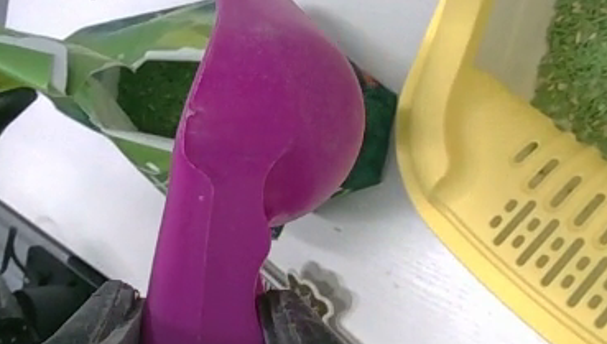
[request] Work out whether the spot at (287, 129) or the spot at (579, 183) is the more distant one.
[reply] The spot at (579, 183)
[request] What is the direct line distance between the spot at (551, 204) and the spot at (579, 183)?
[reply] 0.014 metres
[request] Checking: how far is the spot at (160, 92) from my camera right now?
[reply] 0.365 metres
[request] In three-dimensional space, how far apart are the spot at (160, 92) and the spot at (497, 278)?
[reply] 0.188 metres
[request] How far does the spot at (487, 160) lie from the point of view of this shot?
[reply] 0.336 metres
